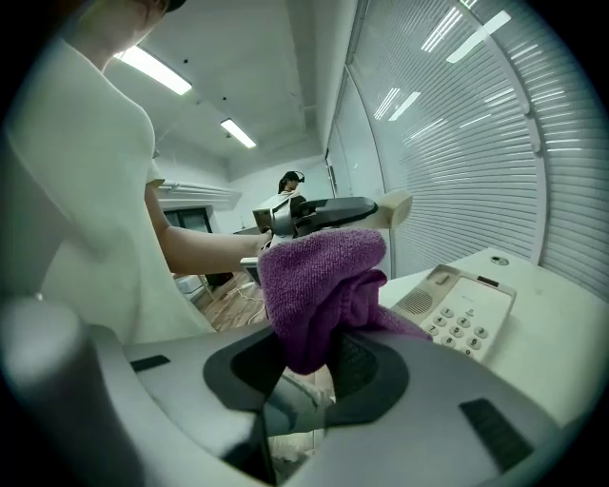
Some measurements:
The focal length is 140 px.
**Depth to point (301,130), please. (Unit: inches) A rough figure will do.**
~145 inches.

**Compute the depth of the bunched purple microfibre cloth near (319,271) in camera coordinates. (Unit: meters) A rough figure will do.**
~0.08 meters.

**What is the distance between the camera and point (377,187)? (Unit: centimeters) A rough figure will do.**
~126 centimeters.

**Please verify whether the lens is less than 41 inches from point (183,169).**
Nope.

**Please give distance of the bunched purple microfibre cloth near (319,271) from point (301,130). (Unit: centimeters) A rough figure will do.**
~505 centimeters.

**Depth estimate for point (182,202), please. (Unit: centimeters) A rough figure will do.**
~254 centimeters.

